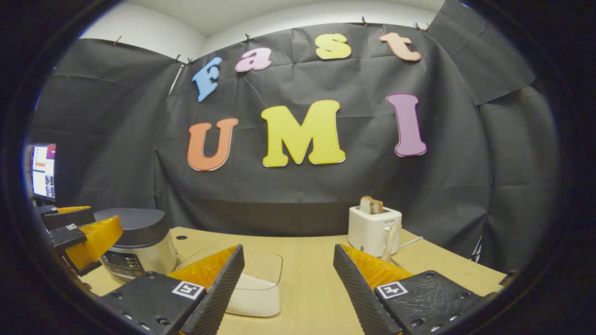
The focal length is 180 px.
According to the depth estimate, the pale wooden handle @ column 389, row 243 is 13.4 inches from the camera.
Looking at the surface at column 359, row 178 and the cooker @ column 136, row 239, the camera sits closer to the cooker @ column 136, row 239.
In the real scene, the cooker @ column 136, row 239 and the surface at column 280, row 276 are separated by 14.5 inches, point to point.
